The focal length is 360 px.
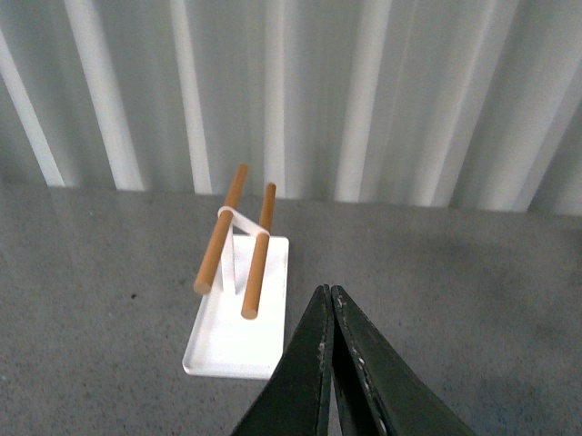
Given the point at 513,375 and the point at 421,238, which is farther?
the point at 421,238

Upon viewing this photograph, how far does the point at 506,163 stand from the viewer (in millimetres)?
668

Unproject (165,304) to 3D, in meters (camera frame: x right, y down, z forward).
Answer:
(-0.160, 0.104, 0.460)

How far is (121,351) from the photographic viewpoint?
0.399 m

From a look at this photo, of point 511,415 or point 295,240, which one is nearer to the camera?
point 511,415

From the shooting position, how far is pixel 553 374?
407 mm

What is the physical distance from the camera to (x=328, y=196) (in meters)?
0.731

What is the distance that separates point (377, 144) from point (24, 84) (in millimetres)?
598

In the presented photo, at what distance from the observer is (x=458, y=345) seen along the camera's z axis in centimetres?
43.4

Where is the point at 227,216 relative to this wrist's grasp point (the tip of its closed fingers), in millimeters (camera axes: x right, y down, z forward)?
(-77, -29, 295)

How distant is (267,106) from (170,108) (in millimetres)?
175

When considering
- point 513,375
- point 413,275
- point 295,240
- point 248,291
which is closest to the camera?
point 248,291

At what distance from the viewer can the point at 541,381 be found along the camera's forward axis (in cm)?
39.8

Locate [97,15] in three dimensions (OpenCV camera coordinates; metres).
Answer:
(-0.286, -0.308, 0.533)

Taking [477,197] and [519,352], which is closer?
[519,352]

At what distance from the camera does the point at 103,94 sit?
59.9 centimetres

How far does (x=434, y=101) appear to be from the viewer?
62.0cm

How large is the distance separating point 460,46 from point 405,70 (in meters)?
0.088

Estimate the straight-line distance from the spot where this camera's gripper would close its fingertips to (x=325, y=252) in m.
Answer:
0.472

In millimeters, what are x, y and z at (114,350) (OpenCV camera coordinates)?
(-195, 141, 399)

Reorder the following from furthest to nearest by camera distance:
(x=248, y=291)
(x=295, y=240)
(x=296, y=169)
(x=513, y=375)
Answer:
(x=296, y=169) → (x=295, y=240) → (x=513, y=375) → (x=248, y=291)

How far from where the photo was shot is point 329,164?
691mm

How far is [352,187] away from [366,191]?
31 mm

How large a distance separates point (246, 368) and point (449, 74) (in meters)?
0.543

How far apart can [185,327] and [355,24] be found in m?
0.495

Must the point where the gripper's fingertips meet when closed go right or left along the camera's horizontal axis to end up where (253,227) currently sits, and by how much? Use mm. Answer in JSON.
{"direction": "left", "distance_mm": 52}

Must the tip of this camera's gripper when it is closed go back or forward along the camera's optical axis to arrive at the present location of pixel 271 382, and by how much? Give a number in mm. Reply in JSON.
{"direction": "back", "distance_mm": 37}
